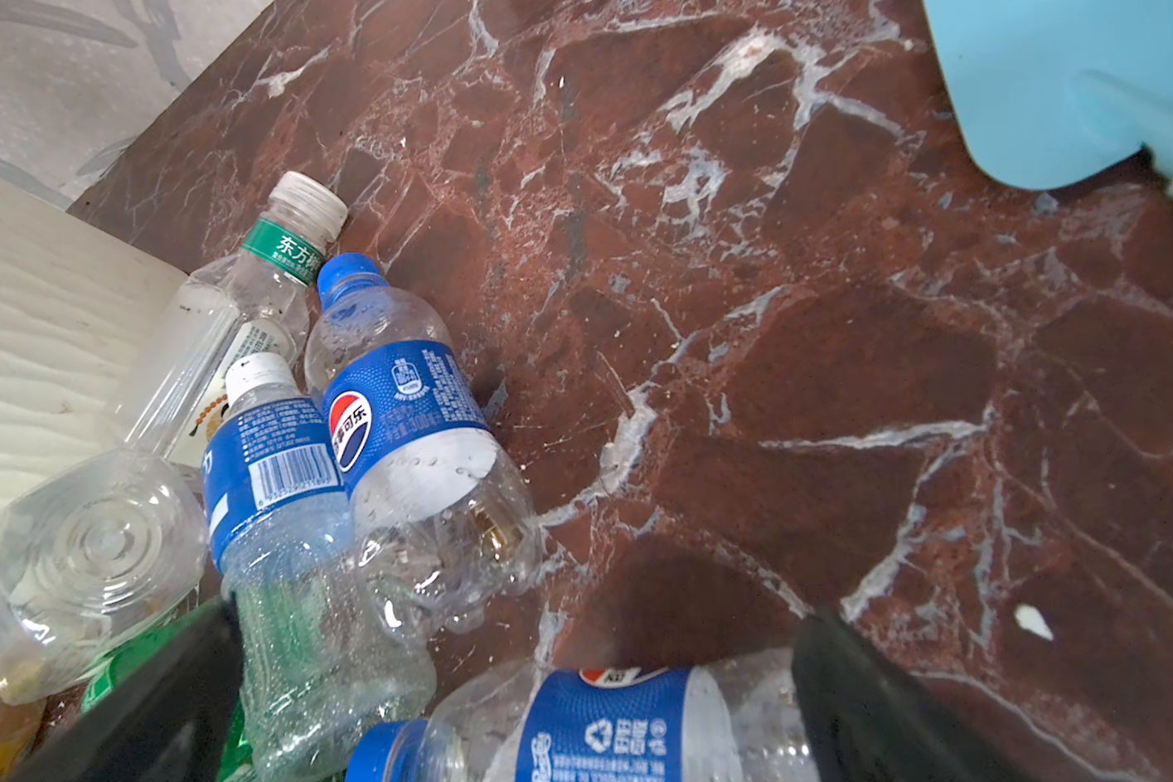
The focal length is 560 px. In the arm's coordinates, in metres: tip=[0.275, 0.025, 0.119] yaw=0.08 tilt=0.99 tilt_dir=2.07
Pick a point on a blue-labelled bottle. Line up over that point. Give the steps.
Blue-labelled bottle: at (597, 735)
Where the gripper would land: (685, 604)
Error right in the image ≈ -0.008 m
Error up in the image ≈ -0.023 m
Image right, in the arm's axes = (cos(yaw), sin(yaw)) = (cos(0.08), sin(0.08)) = (0.997, 0.080)
Image up, in the arm's axes = (-sin(yaw), cos(yaw)) = (-0.080, 0.997)
Move = error right × image right + error up × image up = -0.008 × (0.997, 0.080) + (-0.023) × (-0.080, 0.997) = (-0.006, -0.024) m
Goal = tip + move = (0.275, 0.025) + (-0.006, -0.024) = (0.269, 0.001) m
Distance to move = √((-0.006)² + (-0.024)²) = 0.025 m
Lined up before the move (within 0.02 m)? 0.025 ≥ 0.02, so no
